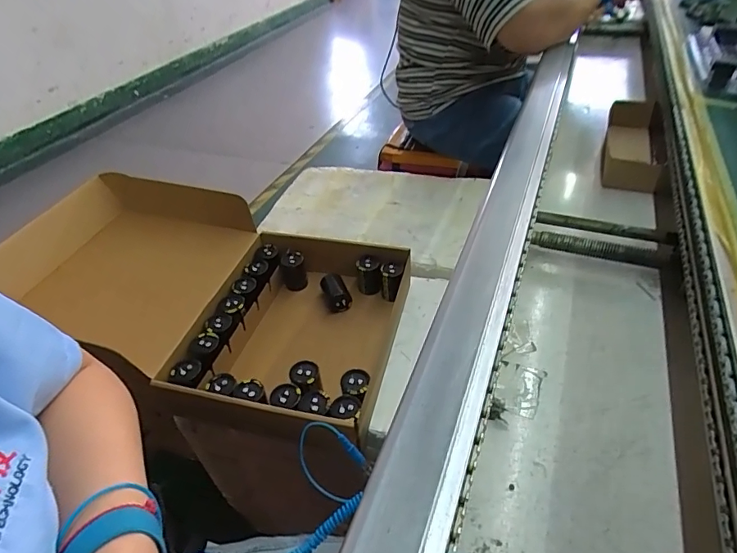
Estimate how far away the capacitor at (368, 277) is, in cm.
69.7
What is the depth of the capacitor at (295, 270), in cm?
71.7
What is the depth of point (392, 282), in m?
0.666
